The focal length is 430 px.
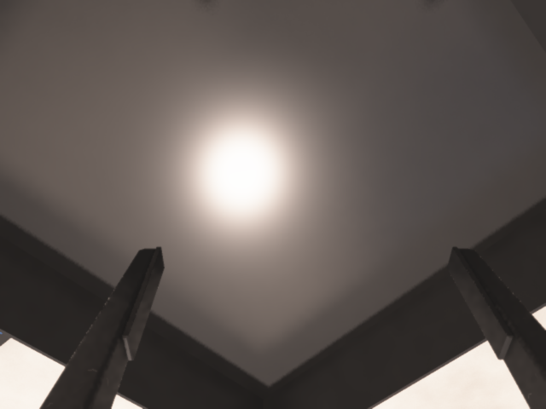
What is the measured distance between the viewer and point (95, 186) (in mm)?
223

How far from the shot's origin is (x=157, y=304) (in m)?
0.26

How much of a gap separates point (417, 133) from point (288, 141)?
0.06 m

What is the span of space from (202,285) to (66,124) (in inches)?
4.53

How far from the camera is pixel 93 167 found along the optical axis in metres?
0.22

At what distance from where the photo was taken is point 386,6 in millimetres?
183

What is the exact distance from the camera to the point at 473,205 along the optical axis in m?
0.23

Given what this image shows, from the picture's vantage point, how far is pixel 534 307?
203 millimetres

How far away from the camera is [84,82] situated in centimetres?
19.7

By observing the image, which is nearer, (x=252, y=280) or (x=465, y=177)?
(x=465, y=177)

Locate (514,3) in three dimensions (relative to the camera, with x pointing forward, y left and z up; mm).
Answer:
(181, -102, 85)

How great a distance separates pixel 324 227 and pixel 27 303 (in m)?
0.16

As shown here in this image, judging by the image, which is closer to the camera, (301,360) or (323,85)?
(323,85)

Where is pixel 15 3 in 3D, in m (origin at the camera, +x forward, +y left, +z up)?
(0.181, 0.108, 0.085)

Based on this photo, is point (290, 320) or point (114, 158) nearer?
point (114, 158)

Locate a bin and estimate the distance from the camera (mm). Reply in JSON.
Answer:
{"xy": [270, 186], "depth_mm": 225}

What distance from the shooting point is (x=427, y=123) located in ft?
0.69

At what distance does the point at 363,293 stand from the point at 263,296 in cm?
6.1
